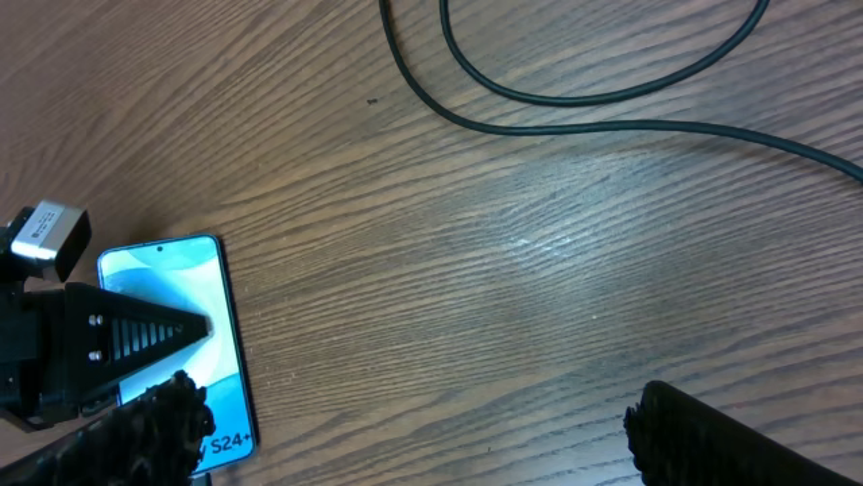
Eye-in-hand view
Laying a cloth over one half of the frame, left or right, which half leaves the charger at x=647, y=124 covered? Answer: right
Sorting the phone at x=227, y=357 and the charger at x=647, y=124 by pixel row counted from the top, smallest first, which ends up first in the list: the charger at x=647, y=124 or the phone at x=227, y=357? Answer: the charger
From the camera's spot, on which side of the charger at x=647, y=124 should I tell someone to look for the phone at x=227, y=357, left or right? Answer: left
